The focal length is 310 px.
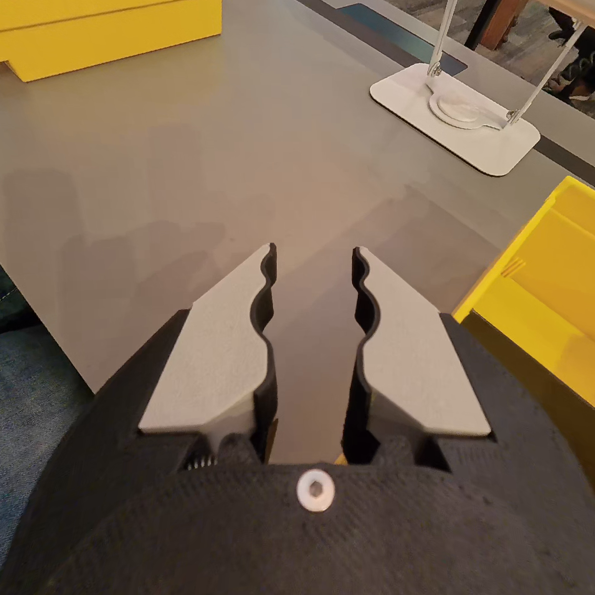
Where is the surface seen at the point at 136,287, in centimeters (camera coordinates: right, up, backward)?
(-12.8, 0.9, -25.6)

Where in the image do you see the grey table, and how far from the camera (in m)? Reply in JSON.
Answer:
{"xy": [185, 149], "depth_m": 0.331}

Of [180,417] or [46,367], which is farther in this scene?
[46,367]

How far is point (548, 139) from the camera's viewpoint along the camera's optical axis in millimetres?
425

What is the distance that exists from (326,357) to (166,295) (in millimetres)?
137

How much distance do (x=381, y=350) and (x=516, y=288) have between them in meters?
0.292

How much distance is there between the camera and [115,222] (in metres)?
0.280

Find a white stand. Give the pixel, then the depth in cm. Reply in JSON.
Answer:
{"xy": [456, 125], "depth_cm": 40.0}

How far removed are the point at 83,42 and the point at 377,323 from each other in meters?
0.476

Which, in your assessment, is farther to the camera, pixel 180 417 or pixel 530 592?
pixel 180 417

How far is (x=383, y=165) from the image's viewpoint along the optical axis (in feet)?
1.169

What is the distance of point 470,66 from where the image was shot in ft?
1.645

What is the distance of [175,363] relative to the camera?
7.9 centimetres

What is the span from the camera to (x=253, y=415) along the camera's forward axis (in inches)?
2.89

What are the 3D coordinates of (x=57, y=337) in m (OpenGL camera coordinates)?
(-0.169, -0.027, -0.232)

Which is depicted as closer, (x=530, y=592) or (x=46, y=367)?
(x=530, y=592)

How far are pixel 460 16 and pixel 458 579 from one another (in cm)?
346.8

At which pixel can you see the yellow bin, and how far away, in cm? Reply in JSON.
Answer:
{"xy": [97, 9], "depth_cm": 33.1}

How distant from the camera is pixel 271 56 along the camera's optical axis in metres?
0.435

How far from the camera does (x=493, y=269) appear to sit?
0.180m
